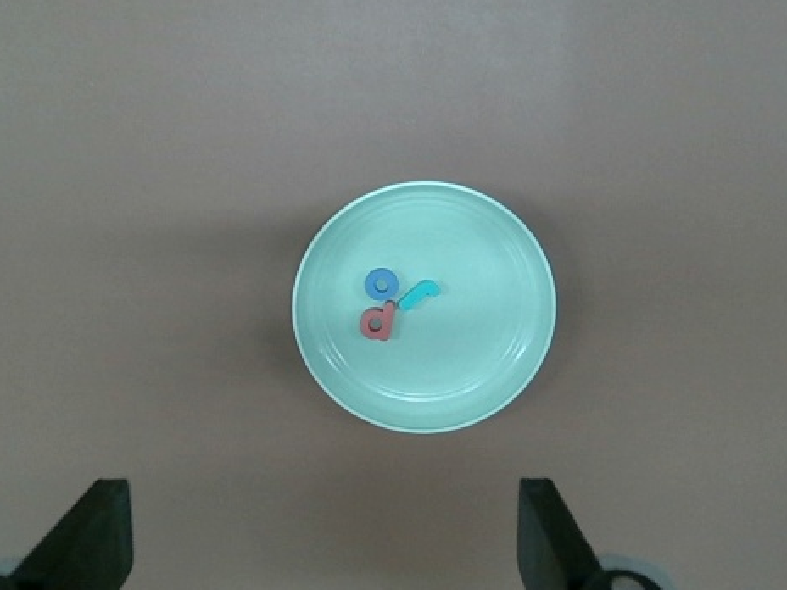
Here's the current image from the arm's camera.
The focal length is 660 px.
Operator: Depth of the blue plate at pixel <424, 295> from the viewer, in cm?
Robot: 50.8 cm.
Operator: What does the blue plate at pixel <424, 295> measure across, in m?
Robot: 0.196 m.
